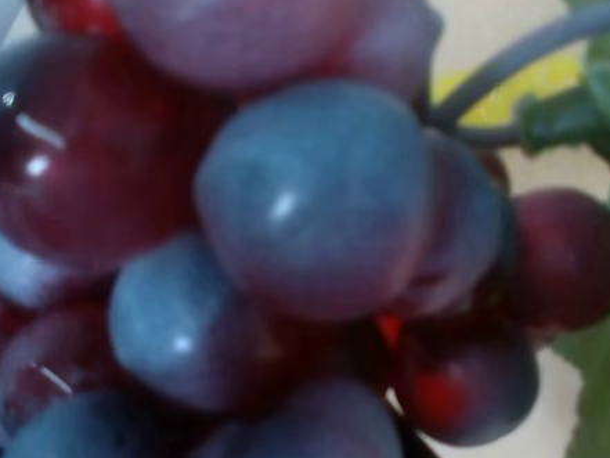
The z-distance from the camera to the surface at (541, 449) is 32 cm.
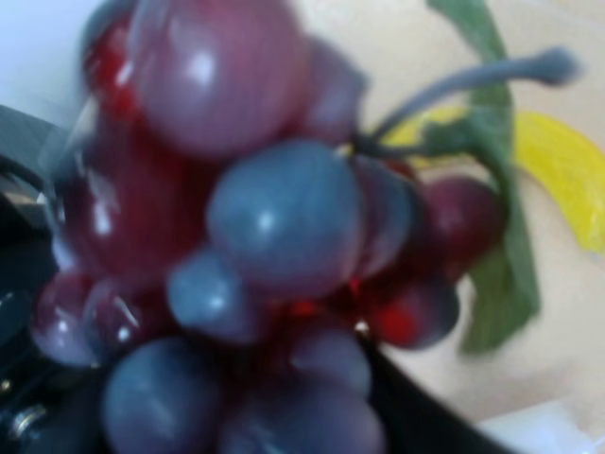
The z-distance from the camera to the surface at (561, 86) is 32 cm.
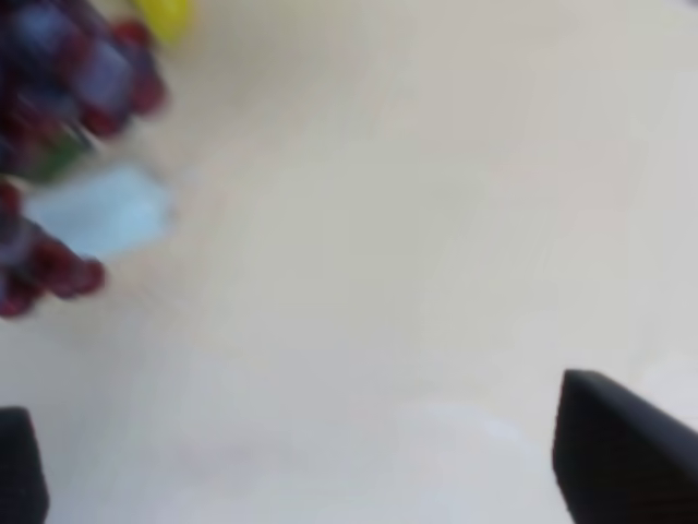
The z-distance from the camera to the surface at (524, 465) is 41 cm.
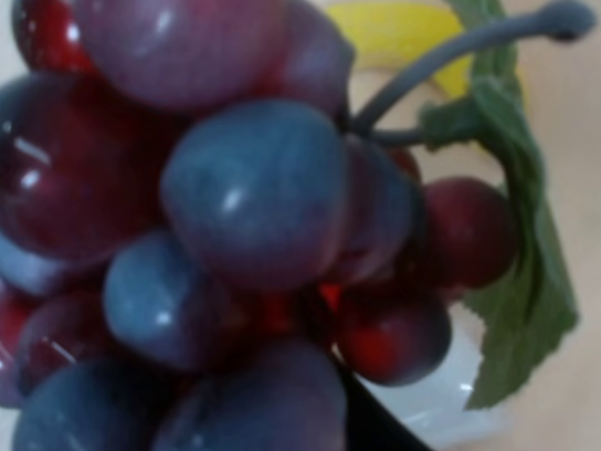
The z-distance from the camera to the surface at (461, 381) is 27 cm.
